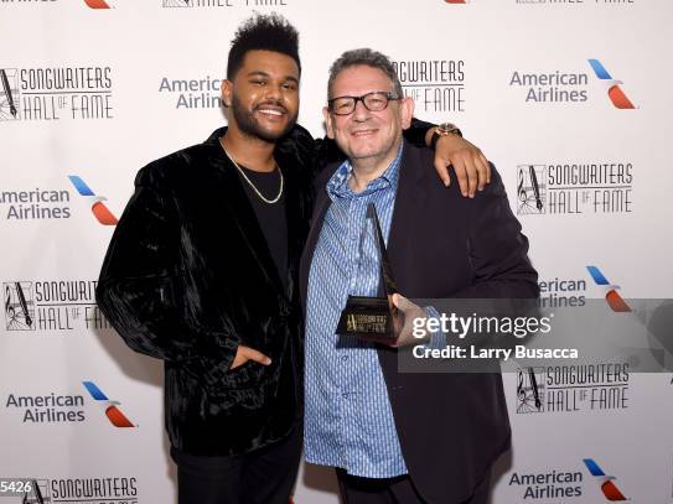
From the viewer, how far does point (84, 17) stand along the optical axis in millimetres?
2336

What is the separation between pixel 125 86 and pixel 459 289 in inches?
63.5

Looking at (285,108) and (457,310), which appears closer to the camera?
(457,310)

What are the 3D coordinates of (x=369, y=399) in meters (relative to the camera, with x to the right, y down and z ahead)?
(0.09, 0.38, 1.53)

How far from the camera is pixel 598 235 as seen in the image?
254 cm

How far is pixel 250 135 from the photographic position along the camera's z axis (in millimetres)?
1827

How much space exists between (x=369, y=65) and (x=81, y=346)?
67.4 inches

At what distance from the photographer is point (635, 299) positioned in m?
2.58

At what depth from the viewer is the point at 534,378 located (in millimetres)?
2608

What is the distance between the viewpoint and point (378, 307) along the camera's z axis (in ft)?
4.32

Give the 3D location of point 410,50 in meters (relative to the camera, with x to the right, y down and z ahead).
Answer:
(0.30, -0.82, 2.40)

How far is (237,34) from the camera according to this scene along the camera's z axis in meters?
2.29

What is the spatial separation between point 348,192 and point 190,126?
3.39 feet

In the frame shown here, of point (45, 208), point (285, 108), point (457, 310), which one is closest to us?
point (457, 310)

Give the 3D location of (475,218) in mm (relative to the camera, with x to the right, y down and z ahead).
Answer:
(360, -87, 1535)

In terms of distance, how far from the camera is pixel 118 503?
256 centimetres

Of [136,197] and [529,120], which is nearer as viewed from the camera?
[136,197]

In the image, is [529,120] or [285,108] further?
[529,120]

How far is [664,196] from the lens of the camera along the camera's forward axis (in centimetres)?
254

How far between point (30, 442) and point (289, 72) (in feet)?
6.30

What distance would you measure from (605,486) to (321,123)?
80.2 inches

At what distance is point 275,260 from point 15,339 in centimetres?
139

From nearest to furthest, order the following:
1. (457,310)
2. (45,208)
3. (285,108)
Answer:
(457,310)
(285,108)
(45,208)
